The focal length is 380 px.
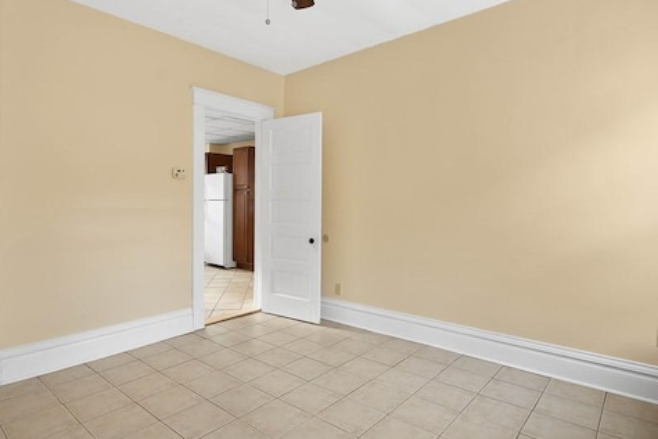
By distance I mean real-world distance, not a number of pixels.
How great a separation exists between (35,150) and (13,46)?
0.70 meters

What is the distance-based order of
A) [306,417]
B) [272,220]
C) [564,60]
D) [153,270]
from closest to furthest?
[306,417] < [564,60] < [153,270] < [272,220]

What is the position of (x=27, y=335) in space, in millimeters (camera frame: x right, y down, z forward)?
(-2093, 801, 2492)

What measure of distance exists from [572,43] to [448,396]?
252cm

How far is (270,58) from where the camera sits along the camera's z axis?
3.87 m

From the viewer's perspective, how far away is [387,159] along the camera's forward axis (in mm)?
3595

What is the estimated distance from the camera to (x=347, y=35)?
11.1 feet

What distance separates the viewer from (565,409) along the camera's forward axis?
2407 mm

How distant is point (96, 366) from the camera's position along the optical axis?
275cm

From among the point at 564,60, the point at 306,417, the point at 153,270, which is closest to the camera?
the point at 306,417

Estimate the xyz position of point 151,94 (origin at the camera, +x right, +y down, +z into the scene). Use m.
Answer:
(-1.54, -1.08, 3.11)

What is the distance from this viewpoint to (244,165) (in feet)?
21.8

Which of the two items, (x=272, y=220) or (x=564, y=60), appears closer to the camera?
(x=564, y=60)

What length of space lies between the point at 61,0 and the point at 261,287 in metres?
3.16

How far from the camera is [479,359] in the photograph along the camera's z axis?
3.11 meters

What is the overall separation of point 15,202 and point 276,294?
249cm

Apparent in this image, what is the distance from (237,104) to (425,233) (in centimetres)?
229

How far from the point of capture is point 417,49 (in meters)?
3.35

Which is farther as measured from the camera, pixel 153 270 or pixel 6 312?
pixel 153 270

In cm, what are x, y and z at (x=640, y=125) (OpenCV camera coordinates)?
(193, -60, 247)

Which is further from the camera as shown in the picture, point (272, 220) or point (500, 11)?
point (272, 220)

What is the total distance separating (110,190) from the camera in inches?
113

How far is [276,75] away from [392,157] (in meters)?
1.81
